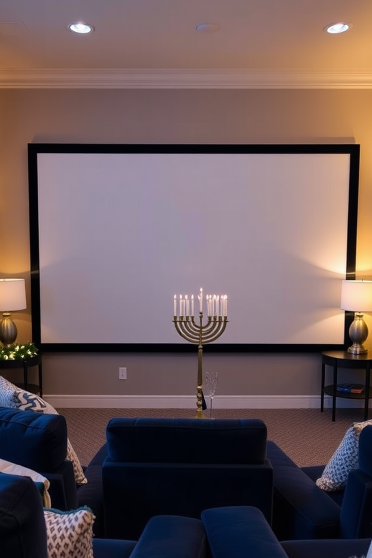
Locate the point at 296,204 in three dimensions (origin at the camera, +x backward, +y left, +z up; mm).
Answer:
(-5388, -1058, 703)

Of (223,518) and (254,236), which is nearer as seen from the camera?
(223,518)

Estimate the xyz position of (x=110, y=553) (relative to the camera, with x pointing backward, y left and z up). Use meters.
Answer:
(-1.79, 0.25, -0.91)

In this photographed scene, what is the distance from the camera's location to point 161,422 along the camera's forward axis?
2241mm

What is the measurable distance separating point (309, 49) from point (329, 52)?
19cm

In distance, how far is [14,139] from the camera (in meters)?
5.35

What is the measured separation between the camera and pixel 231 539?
163cm

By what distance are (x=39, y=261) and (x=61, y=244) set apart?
0.27 meters

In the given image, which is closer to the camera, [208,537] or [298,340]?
[208,537]

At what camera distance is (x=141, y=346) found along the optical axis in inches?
213

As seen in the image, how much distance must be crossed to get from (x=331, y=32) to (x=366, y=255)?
6.84 feet

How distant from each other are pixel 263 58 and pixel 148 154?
1309mm

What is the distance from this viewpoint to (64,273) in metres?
5.39

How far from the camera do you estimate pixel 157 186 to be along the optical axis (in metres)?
5.34

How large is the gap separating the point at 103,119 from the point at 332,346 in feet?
10.2

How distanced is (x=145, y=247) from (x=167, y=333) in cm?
86

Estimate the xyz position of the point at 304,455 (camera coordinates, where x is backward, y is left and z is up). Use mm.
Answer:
(-4164, -903, -1347)

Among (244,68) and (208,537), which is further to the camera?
(244,68)

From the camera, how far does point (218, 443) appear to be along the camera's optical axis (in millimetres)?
2209

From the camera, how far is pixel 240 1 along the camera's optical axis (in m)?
3.83

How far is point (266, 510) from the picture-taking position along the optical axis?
7.32ft
